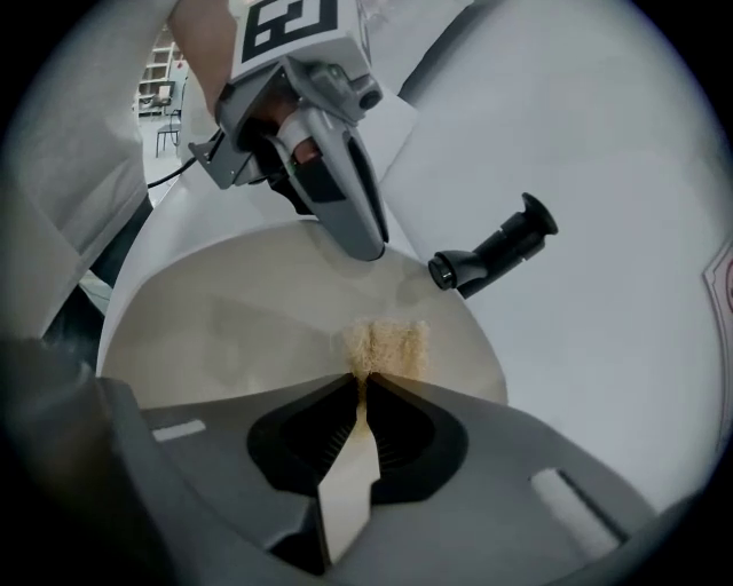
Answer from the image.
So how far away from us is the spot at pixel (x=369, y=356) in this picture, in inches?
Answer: roughly 4.7 inches
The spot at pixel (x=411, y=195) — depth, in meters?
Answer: roughly 0.358 meters
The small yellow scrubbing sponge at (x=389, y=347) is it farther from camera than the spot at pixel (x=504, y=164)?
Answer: no
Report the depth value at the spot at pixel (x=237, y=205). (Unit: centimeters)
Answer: roughly 21.1 centimeters
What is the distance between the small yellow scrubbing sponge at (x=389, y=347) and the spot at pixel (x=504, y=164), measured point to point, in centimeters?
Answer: roughly 32.8 centimeters
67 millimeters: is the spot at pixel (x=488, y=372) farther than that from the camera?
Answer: yes
